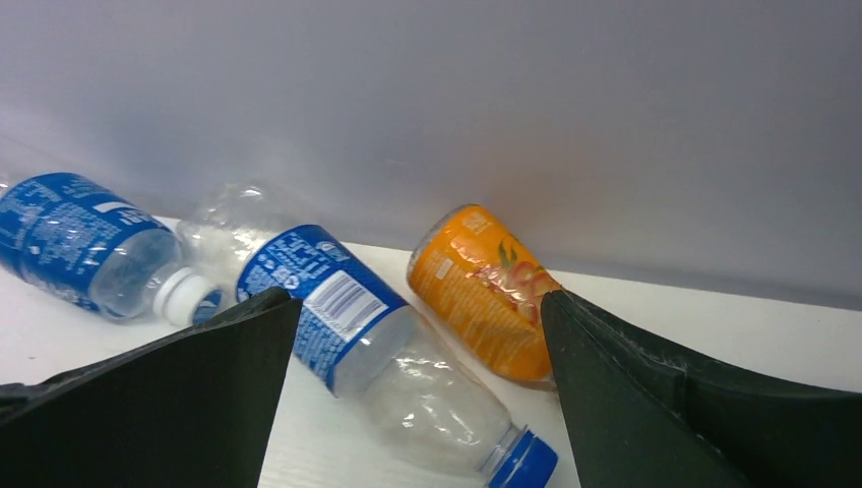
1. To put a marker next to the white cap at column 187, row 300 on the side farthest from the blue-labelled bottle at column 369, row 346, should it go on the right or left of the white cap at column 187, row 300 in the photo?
Left
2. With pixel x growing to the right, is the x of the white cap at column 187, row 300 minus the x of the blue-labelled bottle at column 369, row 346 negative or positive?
Negative
